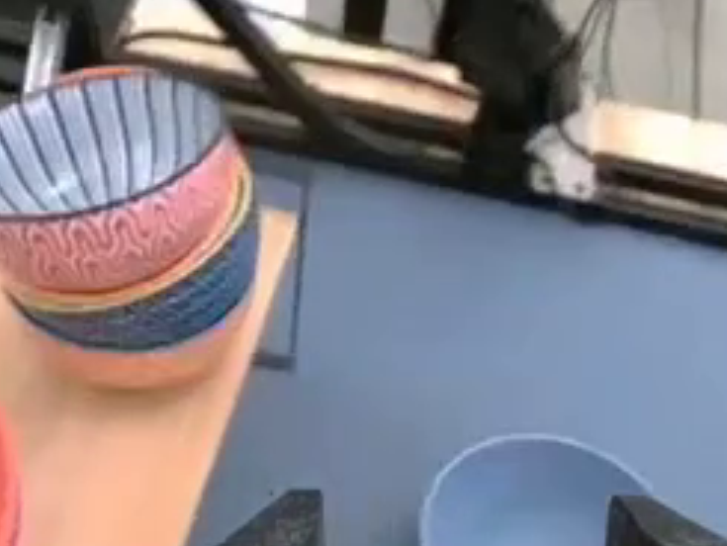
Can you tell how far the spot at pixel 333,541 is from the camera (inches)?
Approx. 23 in.

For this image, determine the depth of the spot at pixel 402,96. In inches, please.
Approx. 35 in.

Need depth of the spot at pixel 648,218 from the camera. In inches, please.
Approx. 33 in.

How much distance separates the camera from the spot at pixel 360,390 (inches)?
Approx. 27 in.

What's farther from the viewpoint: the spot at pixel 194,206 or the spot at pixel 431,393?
The spot at pixel 431,393.

